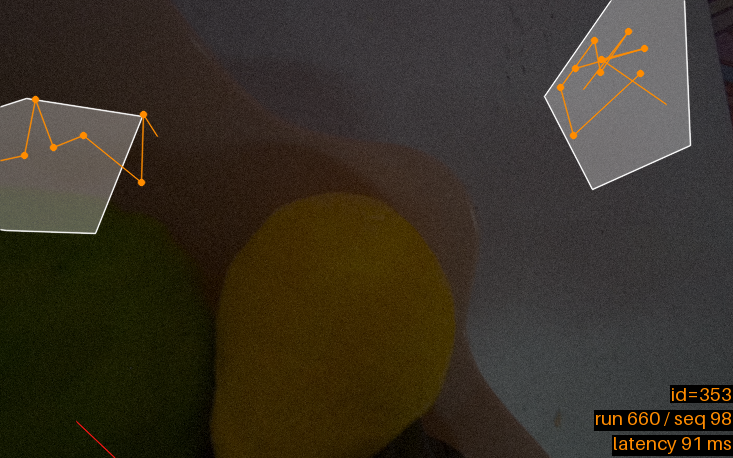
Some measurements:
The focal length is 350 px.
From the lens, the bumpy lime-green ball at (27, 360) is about 55 millimeters away.
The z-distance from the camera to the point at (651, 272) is 243 millimeters.
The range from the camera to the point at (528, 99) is 212 millimeters.
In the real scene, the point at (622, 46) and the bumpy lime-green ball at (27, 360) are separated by 364 millimeters, point to point.
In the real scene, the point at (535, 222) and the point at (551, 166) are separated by 39 millimeters, point to point.
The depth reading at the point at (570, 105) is 229 millimeters.
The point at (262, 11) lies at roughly 152 millimeters from the camera.
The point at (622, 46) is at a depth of 266 millimeters.
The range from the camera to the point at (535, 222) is 200 millimeters.
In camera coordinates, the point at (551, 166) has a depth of 212 millimeters.
